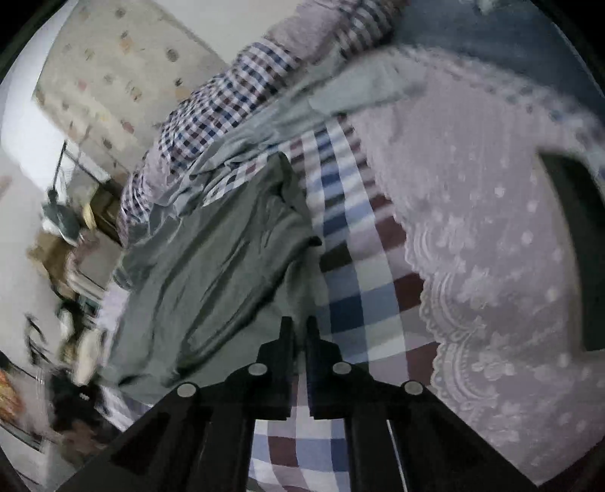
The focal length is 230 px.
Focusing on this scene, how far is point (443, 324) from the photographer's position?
0.349ft

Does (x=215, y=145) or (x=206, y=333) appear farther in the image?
(x=215, y=145)

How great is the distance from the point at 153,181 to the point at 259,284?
0.961 m

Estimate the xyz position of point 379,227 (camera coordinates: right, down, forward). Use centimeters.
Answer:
(6.0, -2.6, 16.4)

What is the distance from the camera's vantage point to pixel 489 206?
113 millimetres

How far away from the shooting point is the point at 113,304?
2.124 ft

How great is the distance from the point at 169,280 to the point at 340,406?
0.315 m

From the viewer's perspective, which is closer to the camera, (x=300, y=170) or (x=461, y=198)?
(x=461, y=198)

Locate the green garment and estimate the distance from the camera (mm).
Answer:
(227, 265), 234 mm

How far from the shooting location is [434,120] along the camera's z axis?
0.209 metres

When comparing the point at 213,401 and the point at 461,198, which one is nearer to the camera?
the point at 213,401

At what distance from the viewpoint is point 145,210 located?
928 mm

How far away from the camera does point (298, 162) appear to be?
12.98 inches

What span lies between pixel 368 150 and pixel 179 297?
0.295 m

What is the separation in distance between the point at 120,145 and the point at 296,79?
4.358 ft

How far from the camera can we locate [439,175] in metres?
0.156

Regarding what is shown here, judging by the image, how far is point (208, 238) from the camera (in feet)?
0.991

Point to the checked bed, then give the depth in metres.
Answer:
(352,288), 0.154 metres

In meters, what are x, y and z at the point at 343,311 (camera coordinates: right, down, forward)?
(0.030, 0.032, 0.150)
